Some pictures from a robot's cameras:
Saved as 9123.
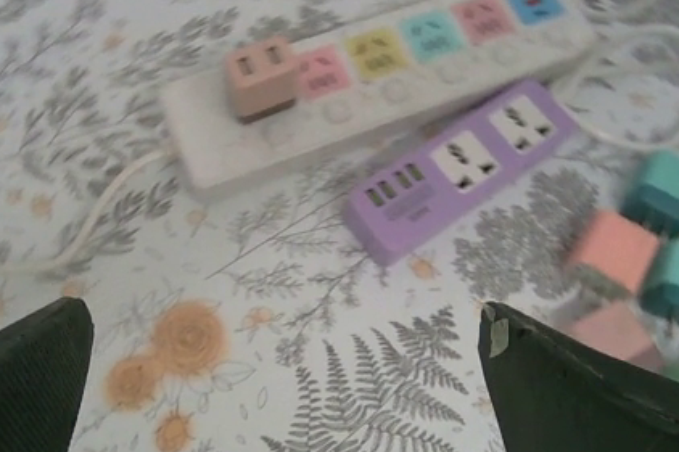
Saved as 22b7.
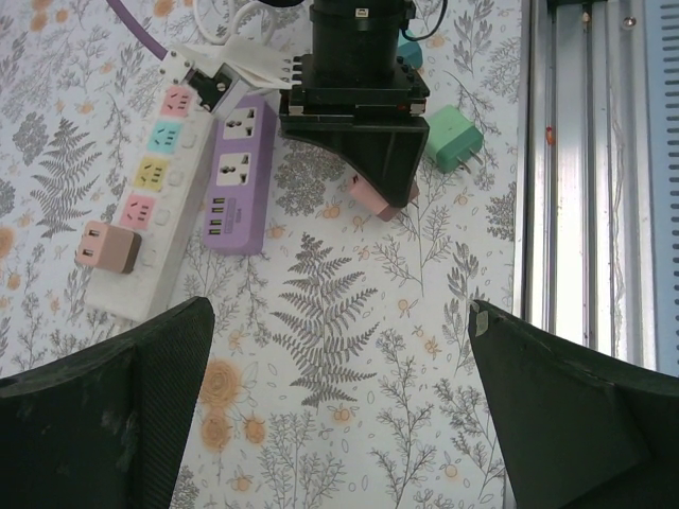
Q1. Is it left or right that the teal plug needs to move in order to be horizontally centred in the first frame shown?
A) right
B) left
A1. B

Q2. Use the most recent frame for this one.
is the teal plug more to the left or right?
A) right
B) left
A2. A

